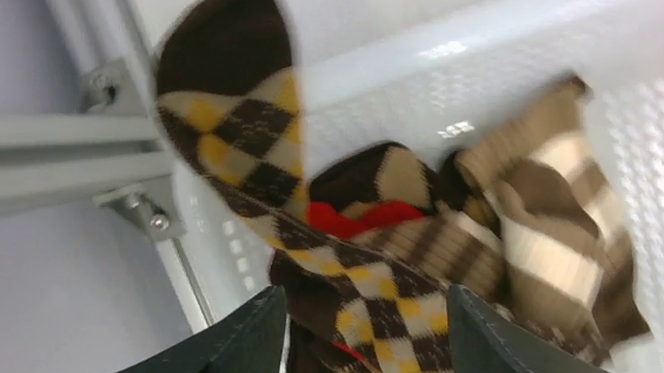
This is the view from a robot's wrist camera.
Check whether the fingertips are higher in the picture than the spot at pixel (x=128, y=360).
Yes.
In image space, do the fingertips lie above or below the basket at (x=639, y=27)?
Below.
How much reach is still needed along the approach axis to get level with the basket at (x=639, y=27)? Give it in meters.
0.129 m.
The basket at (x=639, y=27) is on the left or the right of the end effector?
Right.
